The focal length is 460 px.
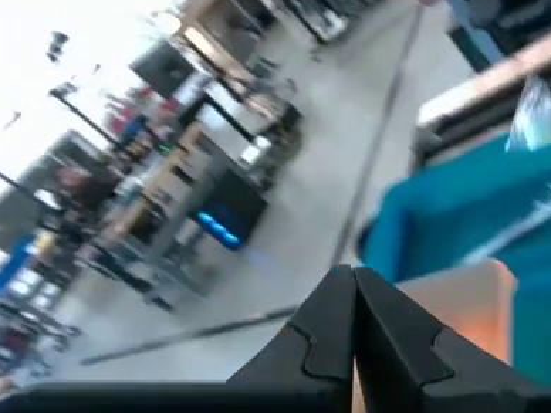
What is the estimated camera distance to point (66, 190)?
4.046 m

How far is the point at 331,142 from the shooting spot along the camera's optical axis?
155.17 inches

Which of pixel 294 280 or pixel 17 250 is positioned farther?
pixel 17 250

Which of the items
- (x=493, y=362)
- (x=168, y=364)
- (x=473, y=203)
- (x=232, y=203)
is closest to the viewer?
(x=493, y=362)

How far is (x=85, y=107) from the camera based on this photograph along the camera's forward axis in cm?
521.2

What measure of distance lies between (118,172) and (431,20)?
317.1cm

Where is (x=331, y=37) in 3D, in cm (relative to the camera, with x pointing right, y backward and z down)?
(76.1, -610.5, -225.7)

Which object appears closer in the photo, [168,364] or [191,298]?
[168,364]

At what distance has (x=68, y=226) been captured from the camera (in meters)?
4.084

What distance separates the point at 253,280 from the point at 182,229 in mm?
947

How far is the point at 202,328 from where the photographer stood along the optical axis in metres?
3.391

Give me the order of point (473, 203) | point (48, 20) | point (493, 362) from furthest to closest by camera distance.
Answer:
point (48, 20)
point (473, 203)
point (493, 362)

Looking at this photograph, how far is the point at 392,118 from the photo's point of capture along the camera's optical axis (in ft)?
10.885

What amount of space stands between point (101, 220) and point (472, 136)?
3.849 metres

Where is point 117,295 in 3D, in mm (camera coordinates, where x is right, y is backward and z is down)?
(-1843, -5597, 1054)

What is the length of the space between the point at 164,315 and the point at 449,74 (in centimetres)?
307.4

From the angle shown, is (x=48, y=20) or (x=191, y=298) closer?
(x=191, y=298)

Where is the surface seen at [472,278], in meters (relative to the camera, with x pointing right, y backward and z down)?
(0.186, -0.418, 0.069)

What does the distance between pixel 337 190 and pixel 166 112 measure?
7.112 ft

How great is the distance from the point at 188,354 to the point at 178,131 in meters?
2.060

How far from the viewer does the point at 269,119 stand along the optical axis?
17.356ft

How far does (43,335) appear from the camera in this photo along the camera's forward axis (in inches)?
226.89

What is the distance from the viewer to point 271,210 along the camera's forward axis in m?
3.955
